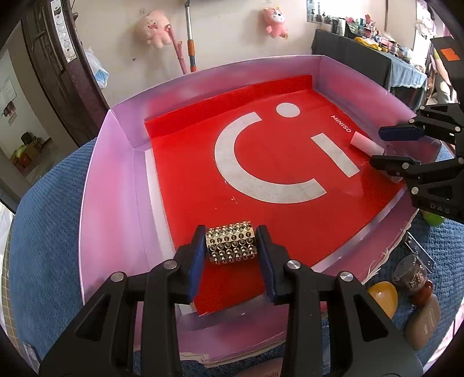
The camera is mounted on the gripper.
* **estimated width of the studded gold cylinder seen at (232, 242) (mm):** 29
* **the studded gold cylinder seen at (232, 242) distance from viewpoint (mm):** 102
